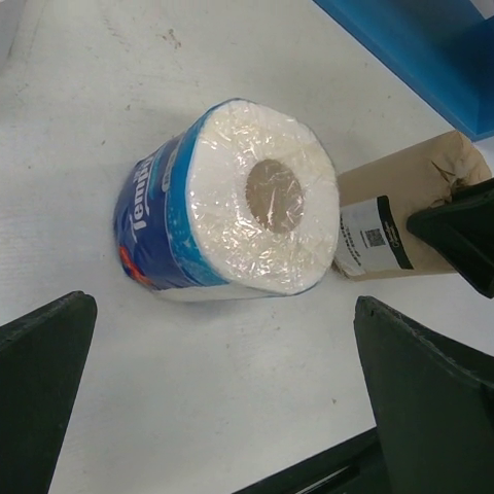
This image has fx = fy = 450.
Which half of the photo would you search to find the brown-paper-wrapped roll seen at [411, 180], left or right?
Right
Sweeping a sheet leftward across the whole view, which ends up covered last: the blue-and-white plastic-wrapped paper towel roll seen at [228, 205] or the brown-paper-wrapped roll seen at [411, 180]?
The blue-and-white plastic-wrapped paper towel roll
